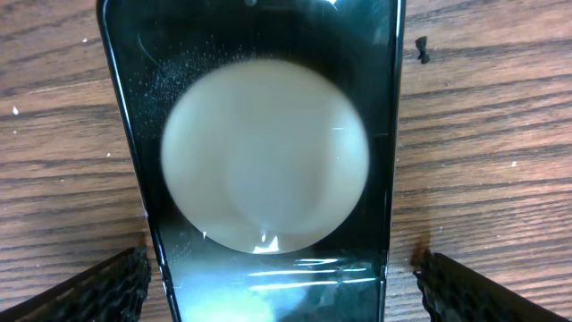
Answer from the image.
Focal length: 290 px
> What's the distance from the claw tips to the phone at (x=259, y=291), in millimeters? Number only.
12
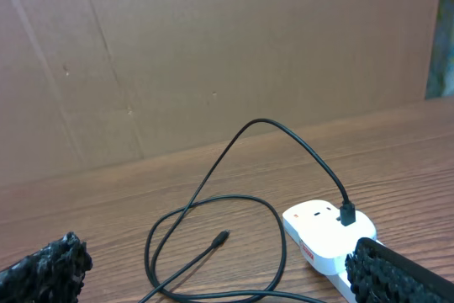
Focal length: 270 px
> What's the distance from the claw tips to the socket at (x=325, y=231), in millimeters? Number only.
198
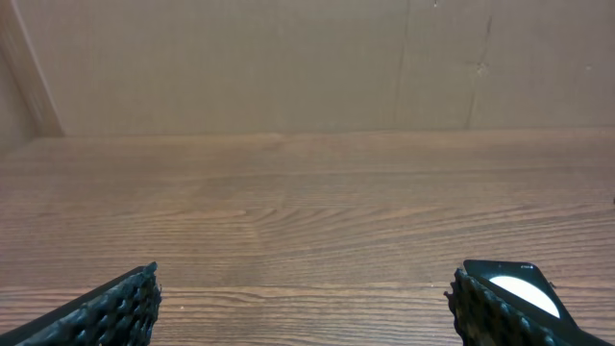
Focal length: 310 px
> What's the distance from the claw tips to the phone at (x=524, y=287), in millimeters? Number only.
282
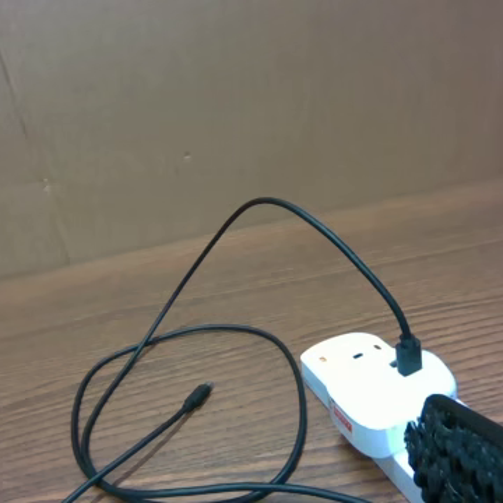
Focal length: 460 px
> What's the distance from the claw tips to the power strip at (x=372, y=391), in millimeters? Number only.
195
